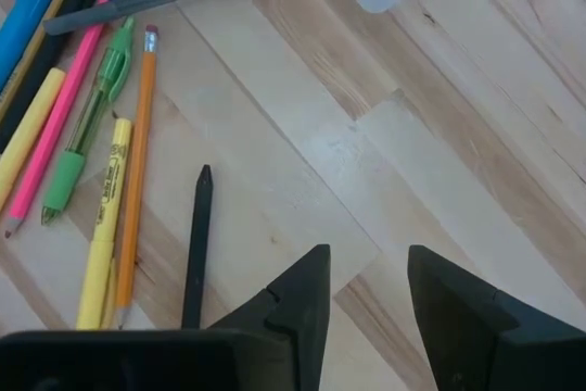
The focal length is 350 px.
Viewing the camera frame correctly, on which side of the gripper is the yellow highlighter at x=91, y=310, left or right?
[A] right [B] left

B

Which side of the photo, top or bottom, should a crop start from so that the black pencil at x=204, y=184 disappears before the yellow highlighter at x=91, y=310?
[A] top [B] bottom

A

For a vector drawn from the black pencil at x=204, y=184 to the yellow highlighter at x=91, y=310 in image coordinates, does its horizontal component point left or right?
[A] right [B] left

B

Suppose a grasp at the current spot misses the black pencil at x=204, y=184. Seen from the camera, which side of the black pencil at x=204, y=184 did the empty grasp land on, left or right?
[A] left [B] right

B

